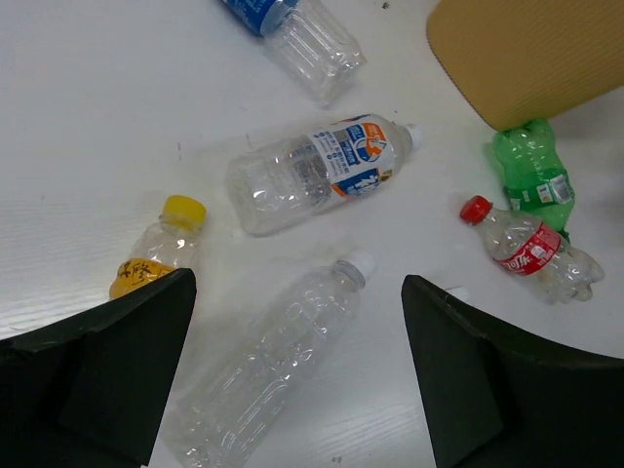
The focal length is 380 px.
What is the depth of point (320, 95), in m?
0.397
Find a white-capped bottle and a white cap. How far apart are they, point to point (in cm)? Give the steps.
White-capped bottle: at (291, 179), depth ≈ 30.0 cm
White cap: at (358, 257), depth ≈ 33.6 cm
Difference across the image ≈ 8.5 cm
Depth difference = 33.6 − 30.0 = 3.6 cm
Total distance = √(difference across the image² + depth difference²) = √(8.5² + 3.6²) = 9.2 cm
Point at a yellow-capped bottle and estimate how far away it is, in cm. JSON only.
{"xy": [168, 246], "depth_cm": 28.4}
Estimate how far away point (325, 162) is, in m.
0.310
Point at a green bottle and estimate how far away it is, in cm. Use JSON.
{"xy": [536, 180], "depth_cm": 42.4}
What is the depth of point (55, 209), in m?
0.290
